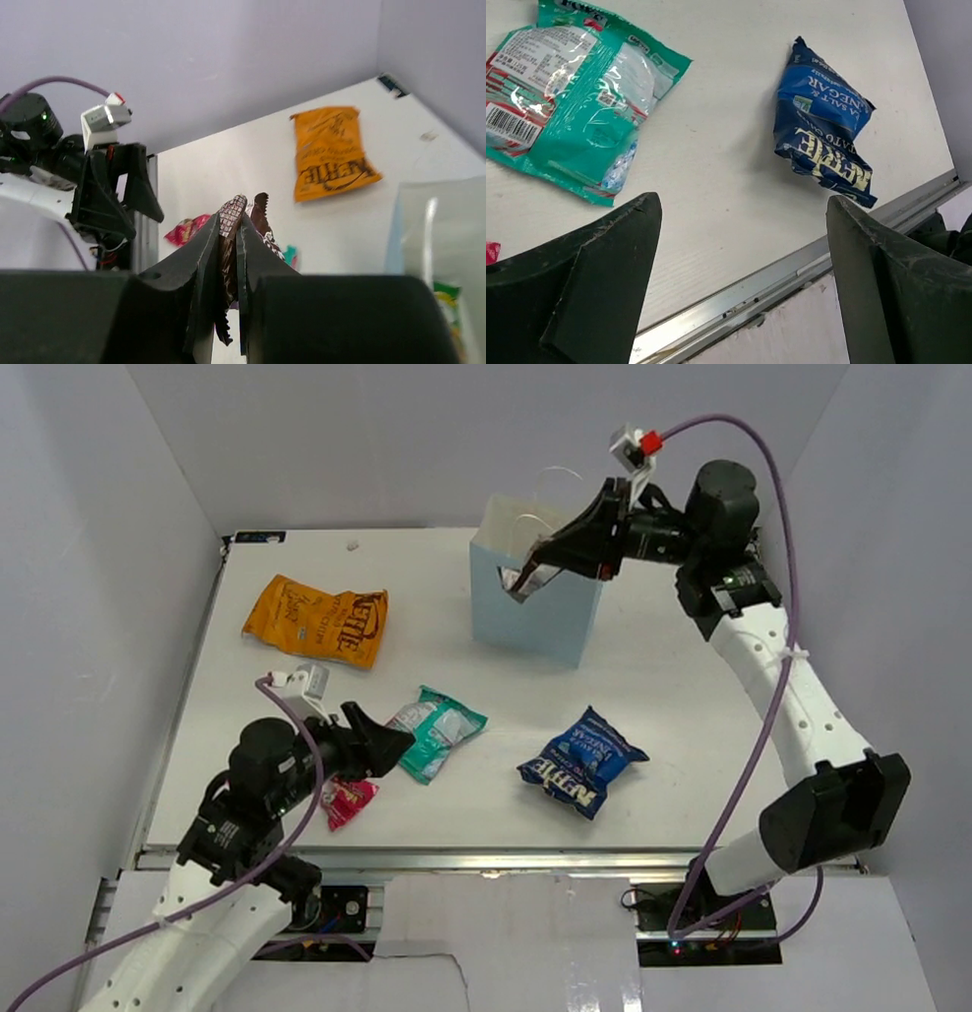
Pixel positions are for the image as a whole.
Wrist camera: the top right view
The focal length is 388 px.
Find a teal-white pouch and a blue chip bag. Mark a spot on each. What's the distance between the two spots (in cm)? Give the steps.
Teal-white pouch: pixel (562, 92), depth ~ 28.6 cm
Blue chip bag: pixel (822, 124), depth ~ 44.4 cm
Offset across the image ~ 22.1 cm
Depth offset = 44.4 - 28.6 = 15.8 cm
Straight-line distance = sqrt(offset across the image**2 + depth offset**2) = sqrt(22.1**2 + 15.8**2) = 27.2 cm
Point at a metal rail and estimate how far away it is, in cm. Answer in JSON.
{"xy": [744, 298], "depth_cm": 38.7}
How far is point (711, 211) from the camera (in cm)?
38.1
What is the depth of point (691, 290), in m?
0.351
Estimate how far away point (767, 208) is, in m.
0.427
